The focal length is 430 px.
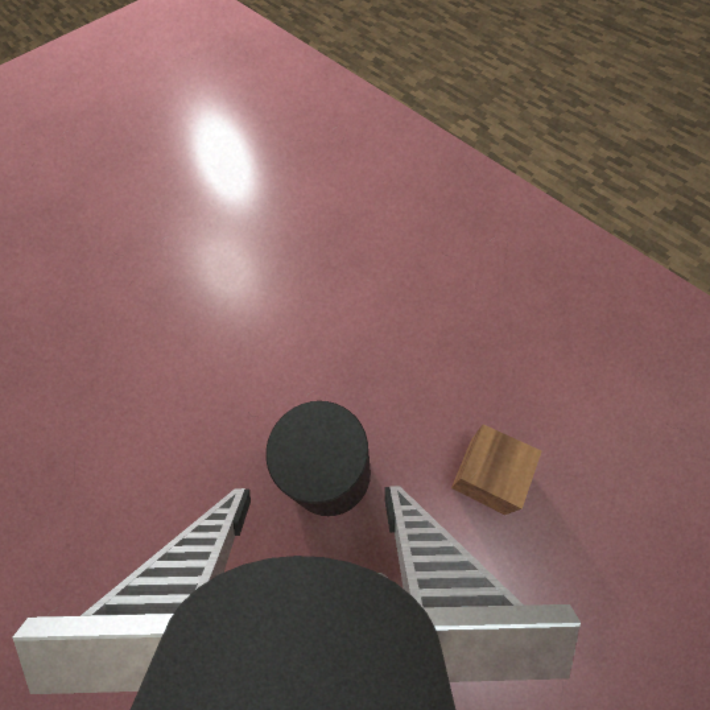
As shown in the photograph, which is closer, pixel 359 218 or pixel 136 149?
pixel 359 218

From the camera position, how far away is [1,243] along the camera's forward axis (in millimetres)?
291

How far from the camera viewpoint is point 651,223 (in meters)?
1.088

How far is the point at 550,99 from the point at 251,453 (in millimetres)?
1519

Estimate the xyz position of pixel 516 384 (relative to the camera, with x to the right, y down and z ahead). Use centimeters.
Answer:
(8.6, 1.6, 22.8)

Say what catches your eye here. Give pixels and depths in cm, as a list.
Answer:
- cube [496,470]: 18.4 cm
- cylinder [320,457]: 16.7 cm

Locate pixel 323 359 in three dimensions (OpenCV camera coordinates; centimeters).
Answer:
(-1.8, 0.3, 24.1)

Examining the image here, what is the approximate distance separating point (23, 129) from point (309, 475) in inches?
14.91

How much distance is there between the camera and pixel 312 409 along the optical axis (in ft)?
0.576

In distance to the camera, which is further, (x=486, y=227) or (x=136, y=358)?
(x=486, y=227)

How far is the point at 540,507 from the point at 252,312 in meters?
0.185

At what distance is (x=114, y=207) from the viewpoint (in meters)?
0.300

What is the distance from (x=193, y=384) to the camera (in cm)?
23.8

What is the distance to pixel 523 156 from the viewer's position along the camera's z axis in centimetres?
121.4

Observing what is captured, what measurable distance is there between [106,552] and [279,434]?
0.111 m

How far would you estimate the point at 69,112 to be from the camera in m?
0.349

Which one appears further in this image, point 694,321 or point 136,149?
point 136,149

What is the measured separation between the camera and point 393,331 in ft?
0.807
